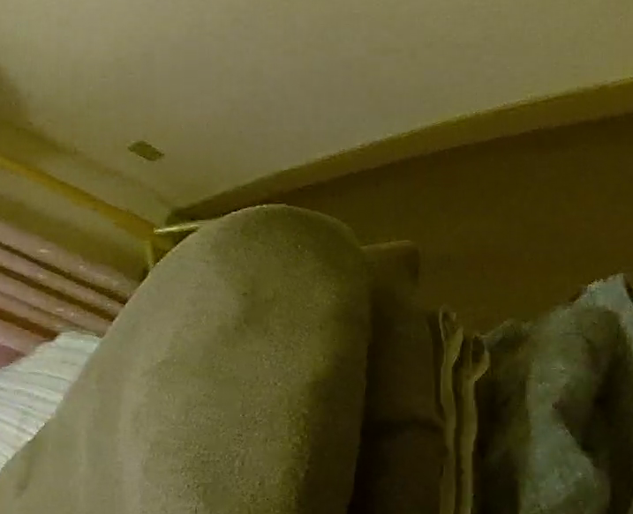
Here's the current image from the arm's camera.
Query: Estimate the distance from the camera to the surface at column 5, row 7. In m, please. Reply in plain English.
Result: In this image, the depth of the surface at column 5, row 7 is roughly 1.32 m.
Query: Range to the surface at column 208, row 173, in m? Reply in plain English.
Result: The image puts the surface at column 208, row 173 at a depth of 1.78 m.
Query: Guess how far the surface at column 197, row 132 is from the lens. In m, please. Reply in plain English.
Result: The camera sees the surface at column 197, row 132 at a depth of 1.63 m.
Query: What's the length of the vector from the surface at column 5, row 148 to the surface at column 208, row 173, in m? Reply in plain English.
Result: The vector from the surface at column 5, row 148 to the surface at column 208, row 173 has a length of 0.61 m.
